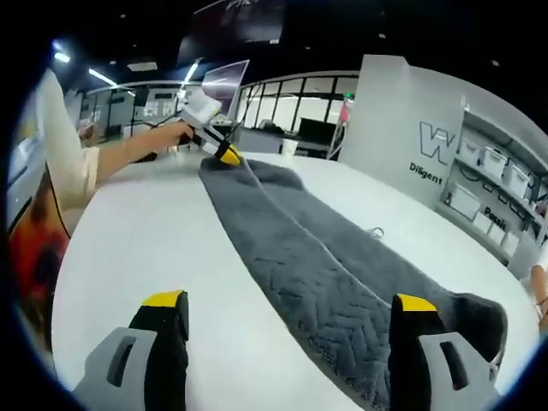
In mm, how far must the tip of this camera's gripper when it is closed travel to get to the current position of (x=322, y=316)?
48

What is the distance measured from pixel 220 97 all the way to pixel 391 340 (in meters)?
0.77

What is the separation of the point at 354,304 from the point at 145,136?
1.601ft

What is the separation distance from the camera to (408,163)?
6.694 ft

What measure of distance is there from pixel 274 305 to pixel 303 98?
4763 mm

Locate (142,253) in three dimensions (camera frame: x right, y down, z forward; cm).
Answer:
(-16.1, 4.6, 15.9)

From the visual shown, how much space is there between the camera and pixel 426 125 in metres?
1.69

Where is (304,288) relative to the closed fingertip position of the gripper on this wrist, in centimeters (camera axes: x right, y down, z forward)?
(1.0, 1.9, 3.9)

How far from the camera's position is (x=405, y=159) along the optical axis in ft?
6.75

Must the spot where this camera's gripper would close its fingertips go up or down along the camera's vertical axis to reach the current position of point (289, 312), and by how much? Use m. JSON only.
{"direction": "down", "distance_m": 0.034}

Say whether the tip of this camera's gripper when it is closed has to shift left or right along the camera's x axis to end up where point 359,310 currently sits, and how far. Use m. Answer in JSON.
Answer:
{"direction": "right", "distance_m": 0.066}

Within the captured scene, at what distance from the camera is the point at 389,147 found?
7.178 feet

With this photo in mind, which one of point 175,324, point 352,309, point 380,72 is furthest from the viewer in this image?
point 380,72

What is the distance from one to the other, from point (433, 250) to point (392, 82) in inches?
112.62

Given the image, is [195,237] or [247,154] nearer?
[195,237]

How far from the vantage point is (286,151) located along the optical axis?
0.82 meters

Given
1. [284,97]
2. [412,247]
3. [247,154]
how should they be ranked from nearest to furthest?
[412,247], [247,154], [284,97]

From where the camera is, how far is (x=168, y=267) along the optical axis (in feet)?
0.51

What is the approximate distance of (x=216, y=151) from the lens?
1.226 ft

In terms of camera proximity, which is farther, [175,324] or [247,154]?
[247,154]

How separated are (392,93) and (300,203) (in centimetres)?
281.9

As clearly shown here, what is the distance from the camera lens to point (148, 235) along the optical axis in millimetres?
187

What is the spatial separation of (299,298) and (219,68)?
850 mm

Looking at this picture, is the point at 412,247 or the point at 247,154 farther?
the point at 247,154

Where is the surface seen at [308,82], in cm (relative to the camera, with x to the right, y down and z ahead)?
(64.0, -325.2, 364.2)

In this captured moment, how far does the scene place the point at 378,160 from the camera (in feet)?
7.72

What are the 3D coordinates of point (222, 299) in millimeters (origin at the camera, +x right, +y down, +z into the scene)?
(-55, 78, 145)
